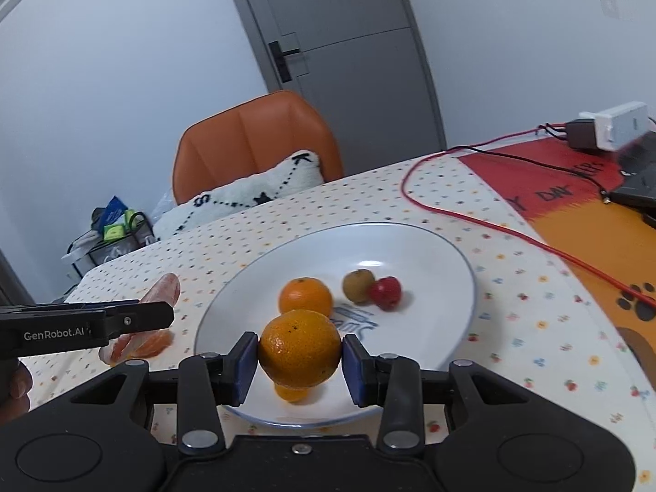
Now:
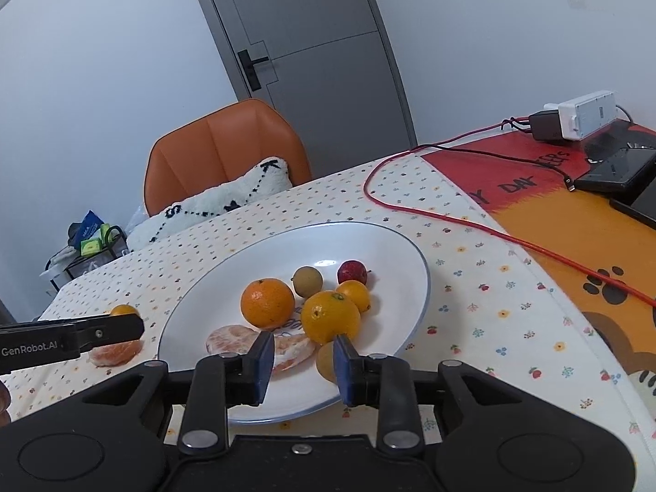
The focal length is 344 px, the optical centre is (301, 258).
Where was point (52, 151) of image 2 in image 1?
[78, 136]
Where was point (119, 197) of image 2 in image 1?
[144, 183]
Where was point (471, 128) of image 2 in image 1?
[506, 132]
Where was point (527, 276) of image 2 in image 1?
[564, 287]
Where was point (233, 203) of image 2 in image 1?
[263, 195]
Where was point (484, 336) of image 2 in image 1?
[523, 346]
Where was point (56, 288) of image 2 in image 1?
[78, 273]
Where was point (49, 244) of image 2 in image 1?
[72, 228]
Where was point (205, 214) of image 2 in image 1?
[234, 204]
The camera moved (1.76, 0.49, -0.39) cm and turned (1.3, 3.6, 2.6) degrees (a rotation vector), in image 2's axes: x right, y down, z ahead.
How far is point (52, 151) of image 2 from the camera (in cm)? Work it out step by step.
Same point in image 1: (78, 136)
Lens distortion: too large to triangulate
Depth by eye ≈ 170.3 cm
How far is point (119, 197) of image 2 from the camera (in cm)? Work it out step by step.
Same point in image 1: (144, 183)
Lens distortion: too large to triangulate
Depth by eye ≈ 191.8 cm
